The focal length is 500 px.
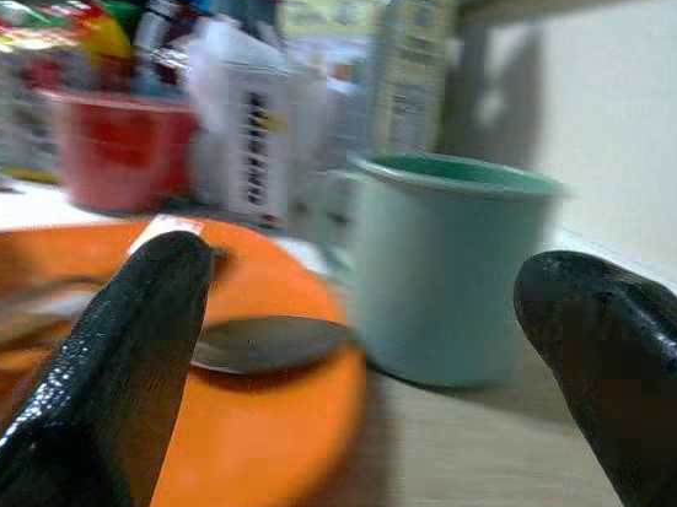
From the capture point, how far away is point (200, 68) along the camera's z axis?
13.79 inches

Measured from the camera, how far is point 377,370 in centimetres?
20.1

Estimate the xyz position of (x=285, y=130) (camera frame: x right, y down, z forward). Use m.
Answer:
(-0.037, -0.086, 0.345)

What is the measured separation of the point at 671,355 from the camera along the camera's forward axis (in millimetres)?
66

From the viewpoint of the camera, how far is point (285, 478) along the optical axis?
0.392ft

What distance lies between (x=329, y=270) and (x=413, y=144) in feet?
0.618

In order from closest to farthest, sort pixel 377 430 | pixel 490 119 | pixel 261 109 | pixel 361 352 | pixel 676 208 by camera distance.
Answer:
pixel 377 430, pixel 361 352, pixel 676 208, pixel 261 109, pixel 490 119

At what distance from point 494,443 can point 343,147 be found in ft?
0.920

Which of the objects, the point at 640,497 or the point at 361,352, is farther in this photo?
the point at 361,352

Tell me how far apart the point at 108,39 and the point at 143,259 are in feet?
1.504

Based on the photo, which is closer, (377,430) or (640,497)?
(640,497)

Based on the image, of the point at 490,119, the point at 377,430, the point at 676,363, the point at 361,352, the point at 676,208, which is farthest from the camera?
the point at 490,119

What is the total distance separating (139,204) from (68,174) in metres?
0.062

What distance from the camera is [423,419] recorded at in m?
0.170

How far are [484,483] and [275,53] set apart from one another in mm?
310

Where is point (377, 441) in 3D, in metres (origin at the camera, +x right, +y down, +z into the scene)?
(0.012, 0.059, 0.157)

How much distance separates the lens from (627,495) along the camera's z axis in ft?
0.250

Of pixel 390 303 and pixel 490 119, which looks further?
pixel 490 119

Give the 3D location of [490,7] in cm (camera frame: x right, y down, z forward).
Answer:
(13.9, -22.4, 44.6)

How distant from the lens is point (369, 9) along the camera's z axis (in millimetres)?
368

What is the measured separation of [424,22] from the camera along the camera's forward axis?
0.376 metres

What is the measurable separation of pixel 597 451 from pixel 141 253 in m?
0.082

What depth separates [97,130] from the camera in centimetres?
34.8
